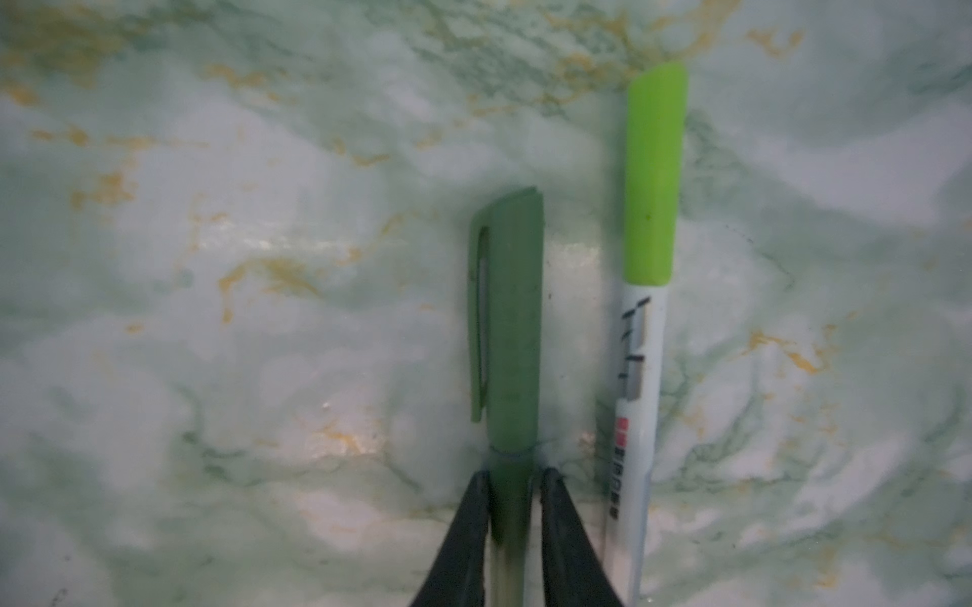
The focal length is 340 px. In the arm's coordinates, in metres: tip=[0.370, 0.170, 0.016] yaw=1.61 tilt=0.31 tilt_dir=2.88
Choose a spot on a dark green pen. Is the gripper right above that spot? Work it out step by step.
Dark green pen: at (508, 428)
Where the gripper would land: (509, 488)
Offset right in the image ≈ -0.002 m
Offset up in the image ≈ 0.024 m
Image right, in the arm's axes = (cos(yaw), sin(yaw)) = (cos(1.61), sin(1.61)) = (-0.039, 0.999)
Image up, in the arm's axes = (-sin(yaw), cos(yaw)) = (-0.999, -0.039)
Move = offset right × image right + offset up × image up = -0.002 × (-0.039, 0.999) + 0.024 × (-0.999, -0.039) = (-0.024, -0.003) m
Target = tip + move = (0.370, 0.170) + (-0.024, -0.003) = (0.346, 0.167) m
Length of the move = √((-0.024)² + (-0.003)²) = 0.024 m
Lined up (within 0.02 m)? 0.024 ≥ 0.02, so no
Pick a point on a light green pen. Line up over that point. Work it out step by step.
Light green pen: at (659, 89)
Where the gripper would land: (509, 488)
Offset right in the image ≈ 0.030 m
Offset up in the image ≈ 0.093 m
Image right, in the arm's axes = (cos(yaw), sin(yaw)) = (cos(1.61), sin(1.61)) = (-0.039, 0.999)
Image up, in the arm's axes = (-sin(yaw), cos(yaw)) = (-0.999, -0.039)
Move = offset right × image right + offset up × image up = 0.030 × (-0.039, 0.999) + 0.093 × (-0.999, -0.039) = (-0.094, 0.026) m
Target = tip + move = (0.370, 0.170) + (-0.094, 0.026) = (0.276, 0.196) m
Length of the move = √((-0.094)² + 0.026²) = 0.098 m
Already lined up (within 0.02 m)? 0.098 ≥ 0.02, so no
